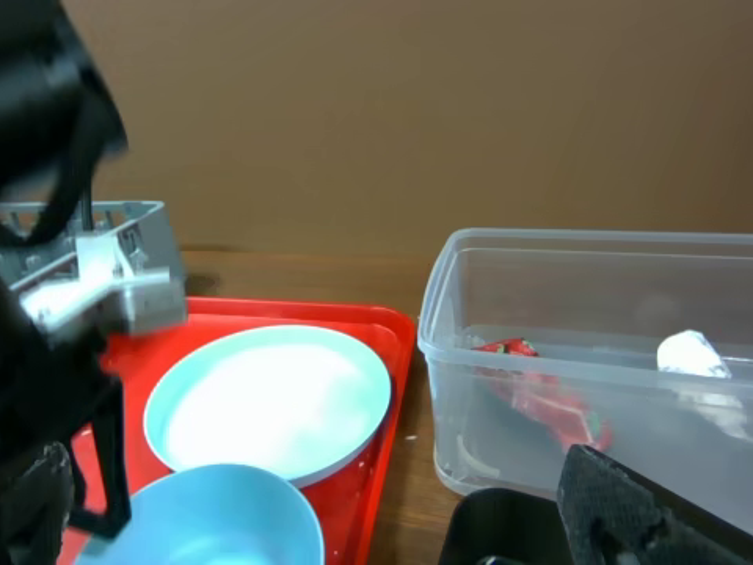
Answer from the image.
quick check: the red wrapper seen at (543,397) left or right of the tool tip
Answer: Right.
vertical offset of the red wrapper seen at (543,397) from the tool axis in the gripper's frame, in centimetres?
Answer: 9.0 centimetres down.
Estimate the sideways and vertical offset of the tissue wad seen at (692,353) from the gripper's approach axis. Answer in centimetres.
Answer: 25.4 centimetres right, 11.5 centimetres down.
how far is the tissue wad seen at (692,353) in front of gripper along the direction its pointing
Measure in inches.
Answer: 8.7 inches.
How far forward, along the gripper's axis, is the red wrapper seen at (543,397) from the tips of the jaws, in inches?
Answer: 5.5 inches.
